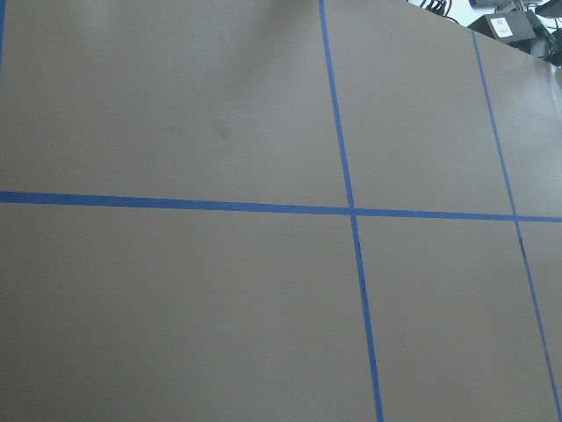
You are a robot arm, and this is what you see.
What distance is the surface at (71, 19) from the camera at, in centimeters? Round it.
41cm
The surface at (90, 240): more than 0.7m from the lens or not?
nope
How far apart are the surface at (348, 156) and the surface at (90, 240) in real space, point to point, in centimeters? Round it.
35cm
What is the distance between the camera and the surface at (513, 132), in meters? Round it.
0.82m
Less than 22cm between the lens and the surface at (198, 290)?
nope
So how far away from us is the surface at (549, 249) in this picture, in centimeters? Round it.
78cm
